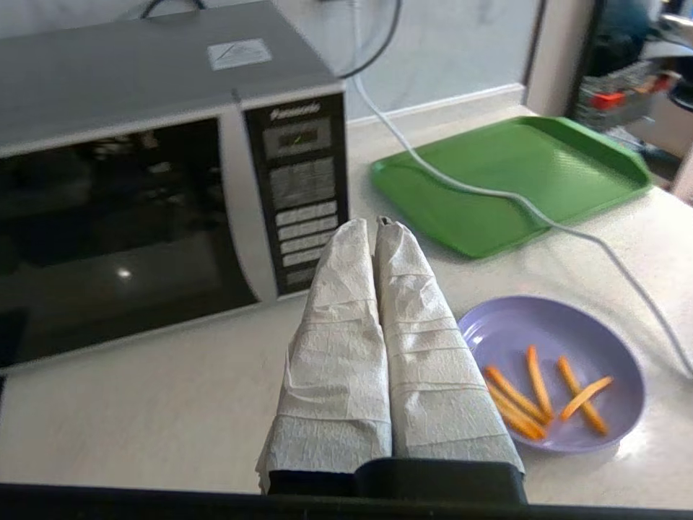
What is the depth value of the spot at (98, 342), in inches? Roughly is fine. It's 21 inches away.
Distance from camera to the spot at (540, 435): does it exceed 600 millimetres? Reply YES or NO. NO
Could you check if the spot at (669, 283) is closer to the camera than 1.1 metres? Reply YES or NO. YES
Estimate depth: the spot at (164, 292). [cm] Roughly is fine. Roughly 50 centimetres.
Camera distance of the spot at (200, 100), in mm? Estimated at 411 millimetres.
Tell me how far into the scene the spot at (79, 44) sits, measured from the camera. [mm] Somewhere near 545 millimetres.
